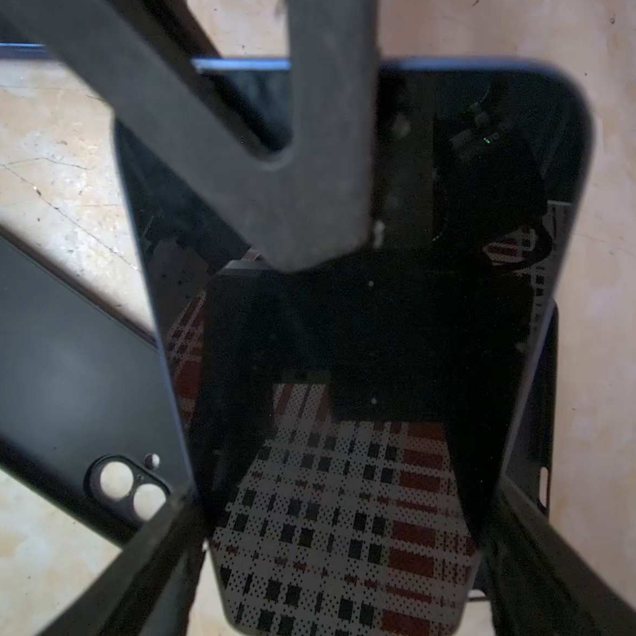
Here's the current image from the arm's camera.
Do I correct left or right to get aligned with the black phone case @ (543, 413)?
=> right
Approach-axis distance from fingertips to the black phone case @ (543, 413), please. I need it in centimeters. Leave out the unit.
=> 8.6
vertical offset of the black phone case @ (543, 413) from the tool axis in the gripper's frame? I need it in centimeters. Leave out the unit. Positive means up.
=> -5.0
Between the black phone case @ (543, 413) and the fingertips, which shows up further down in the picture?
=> the fingertips
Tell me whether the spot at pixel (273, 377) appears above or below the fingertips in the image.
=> above
